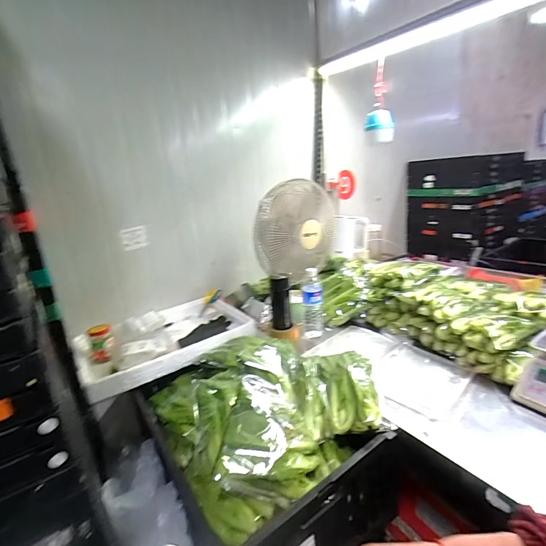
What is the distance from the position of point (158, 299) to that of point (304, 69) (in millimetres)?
1054

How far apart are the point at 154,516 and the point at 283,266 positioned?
2.624 feet

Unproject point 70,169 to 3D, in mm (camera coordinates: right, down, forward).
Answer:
(-621, -317, 1011)

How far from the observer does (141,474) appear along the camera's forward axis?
0.706 meters

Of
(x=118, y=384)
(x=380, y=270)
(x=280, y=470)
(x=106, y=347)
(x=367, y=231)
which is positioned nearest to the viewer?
(x=280, y=470)

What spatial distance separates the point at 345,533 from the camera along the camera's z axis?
0.646m

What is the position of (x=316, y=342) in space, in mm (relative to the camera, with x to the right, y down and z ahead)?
(141, 226, 1064)

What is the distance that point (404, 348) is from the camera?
92.9 cm

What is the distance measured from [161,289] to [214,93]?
737mm

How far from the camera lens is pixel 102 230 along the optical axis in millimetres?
1105

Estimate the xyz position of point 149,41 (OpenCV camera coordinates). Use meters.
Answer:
(-0.378, -0.709, 1.012)

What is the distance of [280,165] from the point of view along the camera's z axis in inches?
56.98

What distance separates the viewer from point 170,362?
3.057ft

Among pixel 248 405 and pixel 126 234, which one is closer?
pixel 248 405

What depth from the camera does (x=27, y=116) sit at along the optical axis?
910mm

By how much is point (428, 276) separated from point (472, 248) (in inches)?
33.11

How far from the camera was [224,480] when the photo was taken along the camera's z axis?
552 mm

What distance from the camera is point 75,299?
1120mm

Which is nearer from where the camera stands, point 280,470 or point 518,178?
point 280,470

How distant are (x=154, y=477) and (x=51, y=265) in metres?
0.746

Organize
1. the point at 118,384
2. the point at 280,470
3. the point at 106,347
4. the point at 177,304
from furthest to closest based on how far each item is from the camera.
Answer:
1. the point at 177,304
2. the point at 106,347
3. the point at 118,384
4. the point at 280,470

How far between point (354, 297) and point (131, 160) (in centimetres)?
87.2

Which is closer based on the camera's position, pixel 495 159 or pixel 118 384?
pixel 118 384
